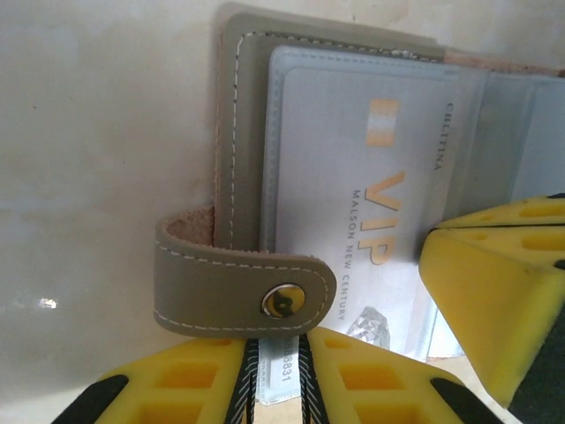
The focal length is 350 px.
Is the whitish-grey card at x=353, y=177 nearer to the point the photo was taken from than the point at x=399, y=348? Yes
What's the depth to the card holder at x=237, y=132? The card holder at x=237, y=132 is at a depth of 8.1 centimetres.
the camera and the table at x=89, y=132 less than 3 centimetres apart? No
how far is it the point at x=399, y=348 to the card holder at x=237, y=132 The card holder at x=237, y=132 lies at a distance from the point at x=399, y=348 of about 8.9 centimetres.
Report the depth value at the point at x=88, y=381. Relative to the camera, the point at x=88, y=381 sits at a depth of 8.9 centimetres.
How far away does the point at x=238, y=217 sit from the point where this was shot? The point at x=238, y=217 is at a depth of 8.6 centimetres.
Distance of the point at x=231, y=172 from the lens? The point at x=231, y=172 appears at a camera distance of 8.3 centimetres.
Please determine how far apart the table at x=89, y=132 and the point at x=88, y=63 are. Going straight from the table at x=89, y=132 to the point at x=88, y=63 covers 1.4 centimetres.
